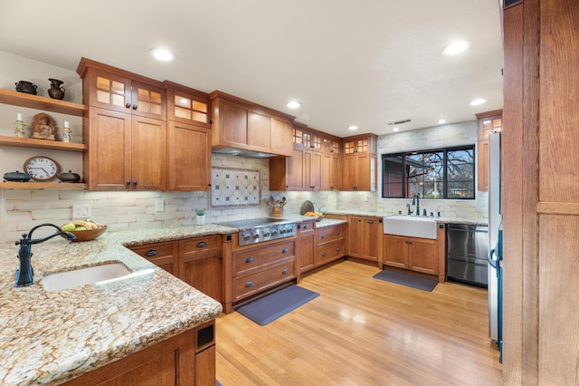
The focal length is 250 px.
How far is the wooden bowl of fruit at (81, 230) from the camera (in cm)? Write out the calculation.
Endpoints: (64, 231), (106, 225)
Real size ~ 35.6 cm
Size in the image = sqrt((106 - 64)**2 + (231 - 225)**2) = 42 px
Distance from the camera = focal length * real size / size in the image = 250 * 35.6 / 42 = 211.9 cm
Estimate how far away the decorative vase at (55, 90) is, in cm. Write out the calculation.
Endpoints: (56, 79), (56, 99)
Real size ~ 17.5 cm
Size in the image = 99 - 79 = 20 px
Distance from the camera = focal length * real size / size in the image = 250 * 17.5 / 20 = 218.8 cm
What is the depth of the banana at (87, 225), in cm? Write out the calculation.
Endpoints: (74, 224), (98, 225)
Real size ~ 20.8 cm
Size in the image = sqrt((98 - 74)**2 + (225 - 224)**2) = 24 px
Distance from the camera = focal length * real size / size in the image = 250 * 20.8 / 24 = 216.7 cm
